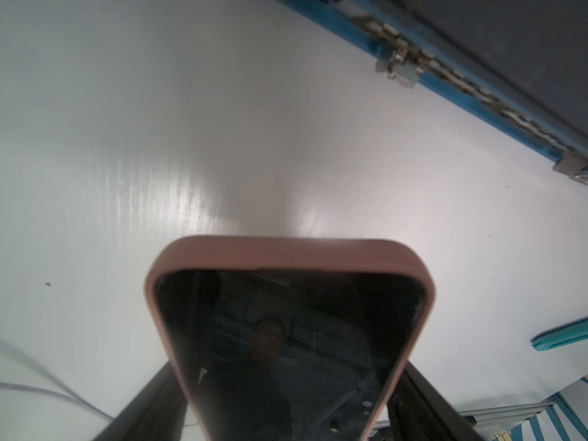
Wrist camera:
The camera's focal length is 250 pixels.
How far into the scene is point <6, 332>, counting from the camera, in millimetres? Digits only.
136

Which of these two is further from the camera: point <369, 124>, point <58, 70>?
point <369, 124>

Depth to point <47, 279>, please. Measure in millimetres. Digits only.
122

If I'm looking through this camera, how far away is point <309, 223>, in millimetres? Digits only.
137

Compute the depth of point <473, 208> in camera coordinates. Measure in millimetres. Digits only.
153

